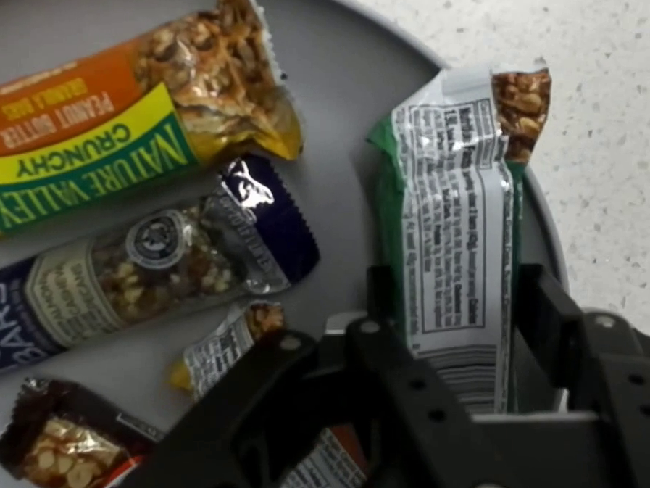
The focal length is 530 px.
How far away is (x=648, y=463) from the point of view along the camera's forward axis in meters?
0.072

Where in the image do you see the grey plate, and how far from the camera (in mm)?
[340,53], 165 mm

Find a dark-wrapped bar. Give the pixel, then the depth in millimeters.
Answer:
[73, 441], 184 millimeters

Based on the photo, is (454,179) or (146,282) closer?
(454,179)

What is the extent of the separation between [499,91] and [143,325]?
14.7cm

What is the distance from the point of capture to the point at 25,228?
0.550 feet

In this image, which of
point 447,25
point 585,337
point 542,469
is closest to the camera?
point 542,469

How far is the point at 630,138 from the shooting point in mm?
175

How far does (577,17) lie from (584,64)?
15 mm

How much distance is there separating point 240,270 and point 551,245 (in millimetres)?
105

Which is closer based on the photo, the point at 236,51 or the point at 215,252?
the point at 236,51

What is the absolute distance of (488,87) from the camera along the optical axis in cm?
14.4

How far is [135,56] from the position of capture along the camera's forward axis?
0.148m

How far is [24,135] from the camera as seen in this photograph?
0.510 feet

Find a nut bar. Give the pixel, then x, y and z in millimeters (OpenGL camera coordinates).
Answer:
(66, 299), at (-83, -18, -176)

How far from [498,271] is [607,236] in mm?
67

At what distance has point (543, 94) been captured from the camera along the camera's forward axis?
14.4cm

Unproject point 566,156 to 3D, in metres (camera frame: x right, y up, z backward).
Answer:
(0.084, 0.030, -0.178)

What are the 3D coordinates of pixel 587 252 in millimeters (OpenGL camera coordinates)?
(97, -3, -189)

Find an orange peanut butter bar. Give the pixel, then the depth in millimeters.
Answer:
[101,125], 153 millimeters

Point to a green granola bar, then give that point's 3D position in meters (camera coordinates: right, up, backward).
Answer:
(456, 183), at (0.037, 0.017, -0.144)

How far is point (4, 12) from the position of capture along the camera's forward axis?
6.26 inches
